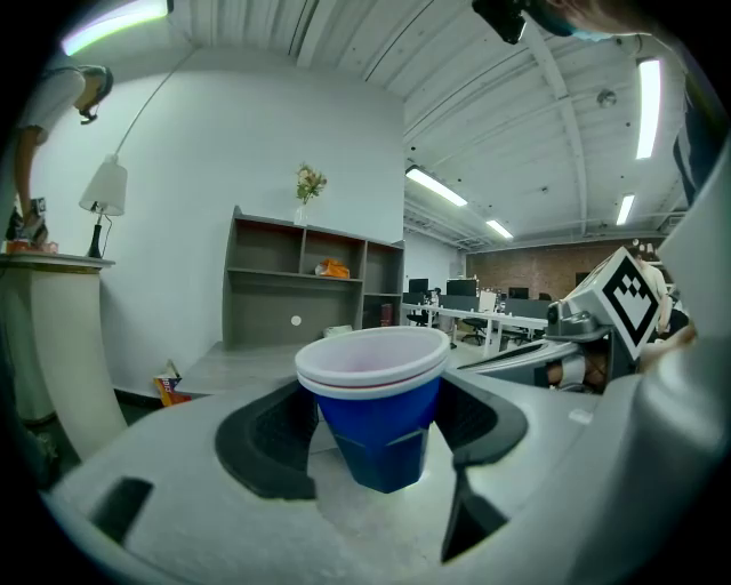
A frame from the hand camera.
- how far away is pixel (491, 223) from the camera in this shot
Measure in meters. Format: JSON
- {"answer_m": 2.850}
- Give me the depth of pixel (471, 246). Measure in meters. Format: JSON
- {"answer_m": 4.612}
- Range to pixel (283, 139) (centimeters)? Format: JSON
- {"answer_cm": 74.5}
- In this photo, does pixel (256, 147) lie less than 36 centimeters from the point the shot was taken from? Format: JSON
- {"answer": false}
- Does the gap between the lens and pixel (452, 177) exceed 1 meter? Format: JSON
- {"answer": true}
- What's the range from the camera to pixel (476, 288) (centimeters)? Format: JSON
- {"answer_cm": 244.6}
